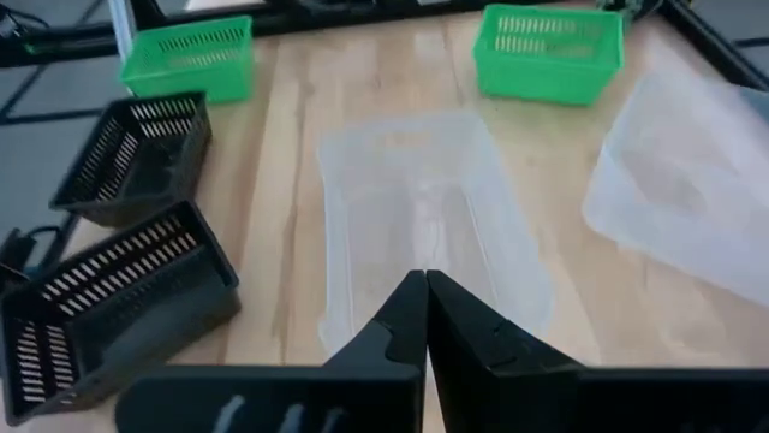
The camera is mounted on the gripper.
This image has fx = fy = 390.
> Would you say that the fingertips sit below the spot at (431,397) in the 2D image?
no
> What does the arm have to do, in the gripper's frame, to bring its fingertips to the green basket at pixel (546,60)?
right 6.1 inches, up 2.6 inches, forward 13.1 inches
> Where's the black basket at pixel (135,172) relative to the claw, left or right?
left
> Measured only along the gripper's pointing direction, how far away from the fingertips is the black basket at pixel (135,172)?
12.4 inches
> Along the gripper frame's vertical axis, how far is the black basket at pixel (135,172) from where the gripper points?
down 1.8 inches
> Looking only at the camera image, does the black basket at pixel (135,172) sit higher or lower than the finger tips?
higher
